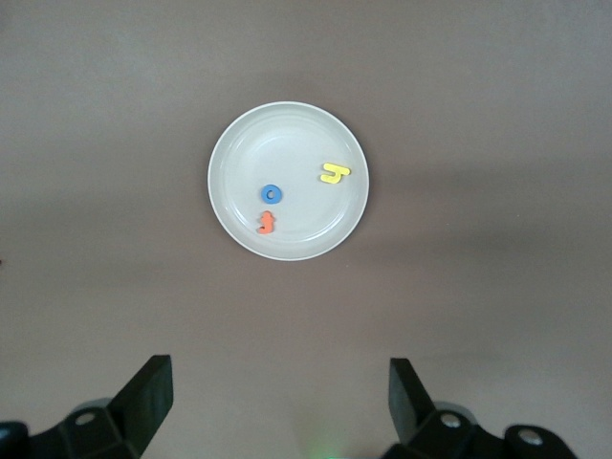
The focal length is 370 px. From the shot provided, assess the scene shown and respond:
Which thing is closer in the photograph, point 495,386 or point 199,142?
point 199,142

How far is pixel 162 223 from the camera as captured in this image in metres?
0.50

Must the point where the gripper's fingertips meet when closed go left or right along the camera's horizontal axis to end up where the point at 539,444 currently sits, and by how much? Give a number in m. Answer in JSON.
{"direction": "right", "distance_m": 0.069}

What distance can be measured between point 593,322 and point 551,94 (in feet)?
1.10

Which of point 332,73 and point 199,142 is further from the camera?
point 199,142

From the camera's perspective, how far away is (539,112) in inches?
17.51

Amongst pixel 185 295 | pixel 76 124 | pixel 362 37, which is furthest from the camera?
pixel 185 295

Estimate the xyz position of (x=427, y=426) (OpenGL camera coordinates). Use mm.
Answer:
(33, -55, -103)

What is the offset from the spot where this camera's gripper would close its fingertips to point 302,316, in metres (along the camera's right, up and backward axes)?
(0.002, -0.066, -0.377)

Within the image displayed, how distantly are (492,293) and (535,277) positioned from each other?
6.1 centimetres

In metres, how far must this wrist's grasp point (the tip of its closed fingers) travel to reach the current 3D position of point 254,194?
0.34

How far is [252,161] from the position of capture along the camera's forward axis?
1.521 ft

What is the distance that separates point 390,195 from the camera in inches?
18.93

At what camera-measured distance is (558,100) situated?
0.44 meters

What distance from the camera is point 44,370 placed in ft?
1.91

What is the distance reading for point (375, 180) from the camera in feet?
1.56

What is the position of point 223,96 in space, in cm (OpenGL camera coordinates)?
(-10.3, 16.3, -44.7)

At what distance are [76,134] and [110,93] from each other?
7.2 cm

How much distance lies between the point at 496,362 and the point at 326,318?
270 millimetres

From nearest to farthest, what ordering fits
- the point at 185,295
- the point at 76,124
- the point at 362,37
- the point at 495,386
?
the point at 362,37 → the point at 76,124 → the point at 185,295 → the point at 495,386

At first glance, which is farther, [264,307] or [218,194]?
[264,307]

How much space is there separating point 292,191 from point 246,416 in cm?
38.5

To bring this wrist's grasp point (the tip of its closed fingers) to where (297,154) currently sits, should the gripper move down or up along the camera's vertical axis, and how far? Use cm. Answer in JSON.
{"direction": "up", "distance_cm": 15.5}

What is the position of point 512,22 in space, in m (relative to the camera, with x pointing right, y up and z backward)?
(0.231, 0.237, -0.416)

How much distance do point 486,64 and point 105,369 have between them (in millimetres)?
688

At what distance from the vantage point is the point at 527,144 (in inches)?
17.98

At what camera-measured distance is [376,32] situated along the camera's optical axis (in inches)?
16.61
